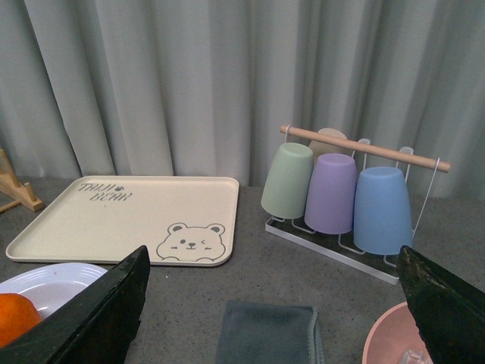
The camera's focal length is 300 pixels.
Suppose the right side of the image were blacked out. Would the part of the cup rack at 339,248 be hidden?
yes

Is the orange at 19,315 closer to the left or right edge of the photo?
left

